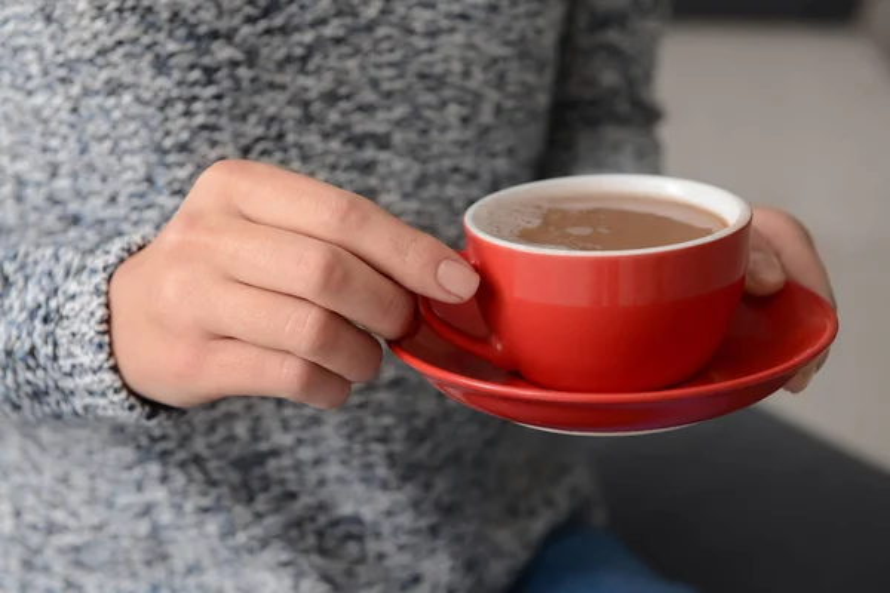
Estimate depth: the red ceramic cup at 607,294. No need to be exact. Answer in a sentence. The red ceramic cup at 607,294 sits about 54 centimetres away.
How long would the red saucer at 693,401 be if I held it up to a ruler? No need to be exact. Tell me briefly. close to 14 centimetres
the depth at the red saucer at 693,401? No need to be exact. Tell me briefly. Estimated at 53 centimetres.
